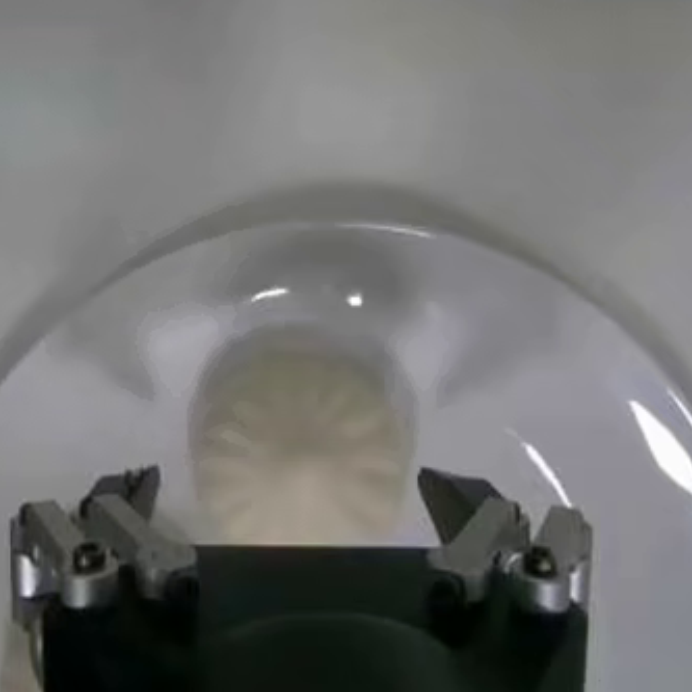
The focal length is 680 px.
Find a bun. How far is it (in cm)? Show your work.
Position in the image: (304, 439)
Edges: (194, 446), (410, 446)
Apparent size = 410 − 194 = 216 px
Real size ≈ 8.6 cm
Distance = focal length × real size / apparent size = 680 × 8.6 / 216 = 27.1 cm
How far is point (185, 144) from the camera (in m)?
0.293
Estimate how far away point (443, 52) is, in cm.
29.9
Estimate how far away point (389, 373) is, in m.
0.272
